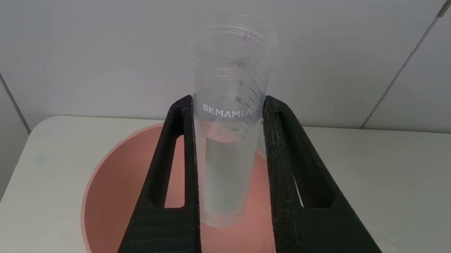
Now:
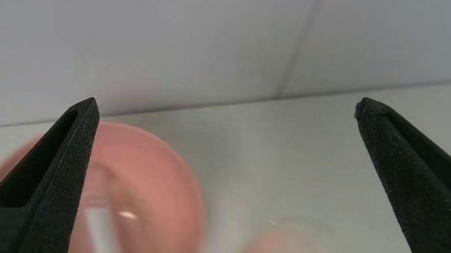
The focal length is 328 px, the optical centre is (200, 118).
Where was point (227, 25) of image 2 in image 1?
[327, 50]
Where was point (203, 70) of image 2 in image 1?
[295, 91]
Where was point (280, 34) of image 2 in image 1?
[378, 64]
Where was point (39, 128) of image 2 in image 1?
[139, 124]
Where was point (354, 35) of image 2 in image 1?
out of view
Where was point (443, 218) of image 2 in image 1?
on the gripper
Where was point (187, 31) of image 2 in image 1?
[288, 52]
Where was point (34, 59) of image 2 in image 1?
[150, 63]
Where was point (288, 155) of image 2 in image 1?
[370, 185]
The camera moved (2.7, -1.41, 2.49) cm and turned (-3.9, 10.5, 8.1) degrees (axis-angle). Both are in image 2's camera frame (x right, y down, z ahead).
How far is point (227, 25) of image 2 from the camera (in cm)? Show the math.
Same point in image 1: (327, 50)
Lens distortion: small
With the camera's turn undone = (327, 50) rotated by (3.9, -10.5, -8.1) degrees = (252, 18)
Disparity in x = 252 − 227 = 25 px
Pixels from centre = 252 − 200 = 52 px
Depth = (focal length × move right − pixels from centre × move ahead) ÷ disparity = (328 × 2.7 − 52 × 2.49) ÷ 25 = (885.6 − 129.48) ÷ 25 = 756.12 ÷ 25 = 30.2 cm
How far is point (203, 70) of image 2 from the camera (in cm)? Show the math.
Same point in image 1: (295, 91)
Lens distortion: small
With the camera's turn undone = (295, 91) rotated by (3.9, -10.5, -8.1) degrees = (227, 61)
Disparity in x = 227 − 203 = 24 px
Pixels from centre = 227 − 200 = 27 px
Depth = (focal length × move right − pixels from centre × move ahead) ÷ disparity = (328 × 2.7 − 27 × 2.49) ÷ 24 = (885.6 − 67.23) ÷ 24 = 818.37 ÷ 24 = 34.1 cm
